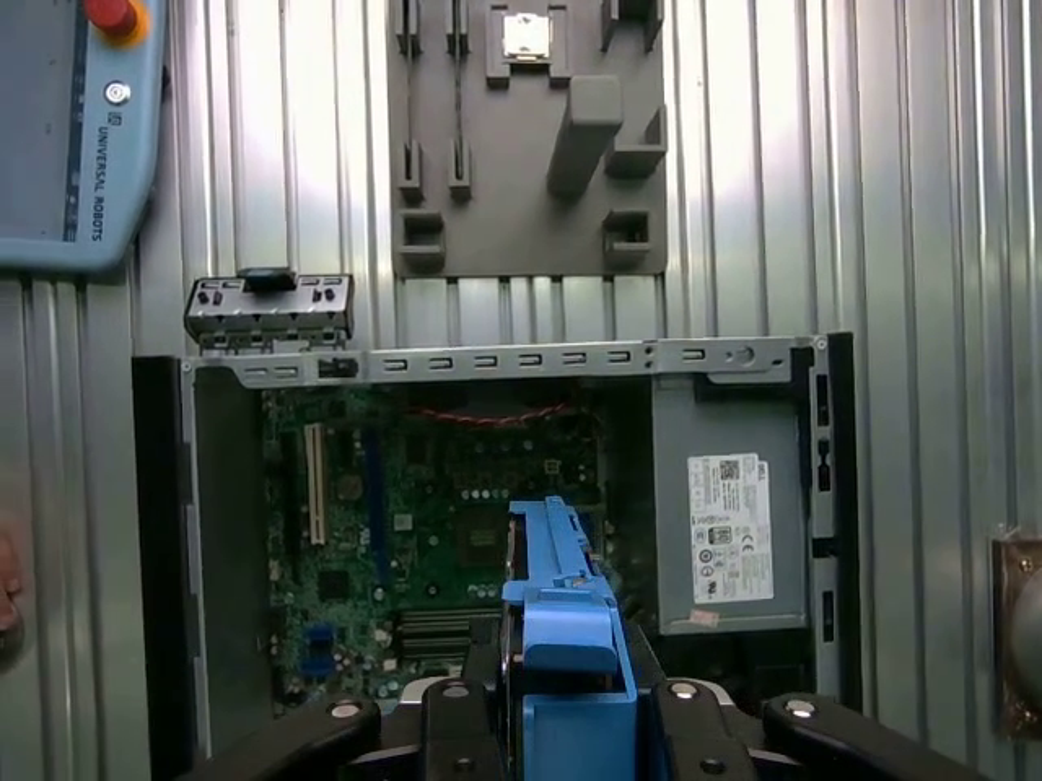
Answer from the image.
How long is the white sticker please, in millimeters? Reply in plain English.
At full length, the white sticker measures close to 78 millimetres.

open gripper how much for the white sticker, in millimeters? Reply in plain English.
The white sticker measures 42 millimetres across.

How far would I have to move to get from the white sticker at x=733, y=527 to the blue rail at x=562, y=602 in a straight line, in millimeters? Reply in plain English.
As the crow flies, the white sticker to the blue rail is 232 millimetres.

For the blue rail and the white sticker, which is farther from the camera? Reply in plain English.
Out of the blue rail and the white sticker, the one further from the camera is the white sticker.

Let me know the depth of the green motherboard. In millimeters, please. Reply in plain English.
The green motherboard has a depth from the camera of 470 millimetres.

